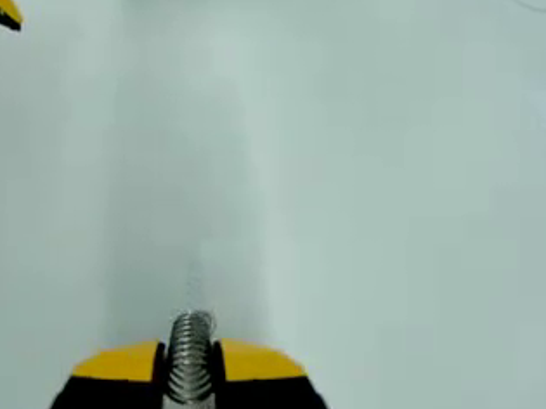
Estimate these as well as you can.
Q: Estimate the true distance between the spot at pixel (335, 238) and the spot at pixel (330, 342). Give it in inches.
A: It comes to 2.4 inches.
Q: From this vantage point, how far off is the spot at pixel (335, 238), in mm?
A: Its depth is about 220 millimetres.
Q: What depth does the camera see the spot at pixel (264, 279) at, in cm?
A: 20.8 centimetres.
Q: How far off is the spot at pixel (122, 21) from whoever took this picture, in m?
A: Close to 0.259 metres.
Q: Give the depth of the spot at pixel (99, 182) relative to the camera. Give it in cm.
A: Estimated at 21.5 centimetres.
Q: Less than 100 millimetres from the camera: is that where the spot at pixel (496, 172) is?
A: no
